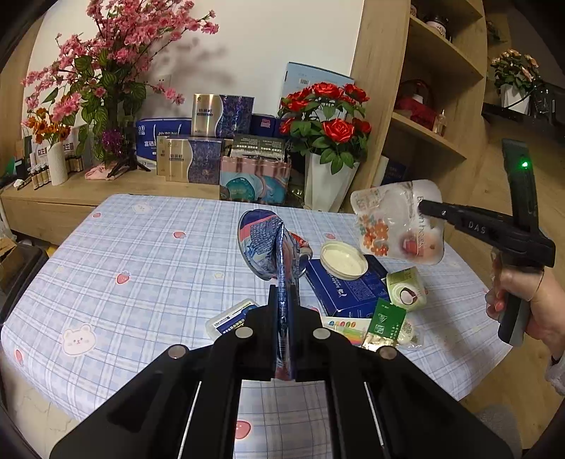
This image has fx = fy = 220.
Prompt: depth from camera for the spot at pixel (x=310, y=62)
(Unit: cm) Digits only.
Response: 69.1

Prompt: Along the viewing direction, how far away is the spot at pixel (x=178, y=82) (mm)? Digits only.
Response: 686

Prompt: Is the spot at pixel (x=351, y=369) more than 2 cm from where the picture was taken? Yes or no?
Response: Yes.

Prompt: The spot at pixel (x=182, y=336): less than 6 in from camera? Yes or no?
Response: No.

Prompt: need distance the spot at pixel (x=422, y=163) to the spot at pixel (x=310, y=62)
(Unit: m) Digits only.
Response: 0.683

